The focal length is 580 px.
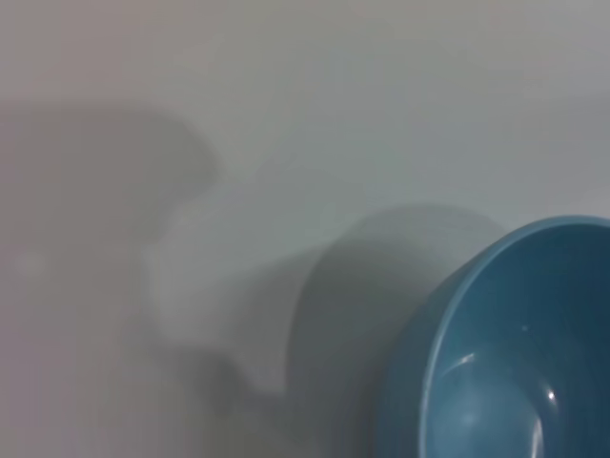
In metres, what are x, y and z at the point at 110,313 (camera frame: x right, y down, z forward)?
(-0.061, 0.027, 0.190)

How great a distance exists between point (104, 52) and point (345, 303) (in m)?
0.129

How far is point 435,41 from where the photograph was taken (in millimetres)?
277

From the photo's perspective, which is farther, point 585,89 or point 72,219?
point 585,89

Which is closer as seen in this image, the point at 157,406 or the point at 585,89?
the point at 157,406

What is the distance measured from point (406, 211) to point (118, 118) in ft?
0.393

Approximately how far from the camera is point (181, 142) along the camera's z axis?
0.706 ft

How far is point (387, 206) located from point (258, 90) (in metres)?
0.071

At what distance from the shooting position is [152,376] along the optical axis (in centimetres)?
19.0

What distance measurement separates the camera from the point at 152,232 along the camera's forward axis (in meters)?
0.202

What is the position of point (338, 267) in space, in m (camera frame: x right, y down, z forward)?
(0.016, 0.014, 0.226)

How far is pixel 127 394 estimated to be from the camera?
0.186m

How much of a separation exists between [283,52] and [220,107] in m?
0.040

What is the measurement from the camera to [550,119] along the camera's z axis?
0.291 meters

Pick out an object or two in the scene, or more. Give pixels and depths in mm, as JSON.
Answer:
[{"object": "bowl", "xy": [515, 352], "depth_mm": 227}]

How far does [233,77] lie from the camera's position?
231mm

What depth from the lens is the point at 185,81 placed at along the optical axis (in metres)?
0.222
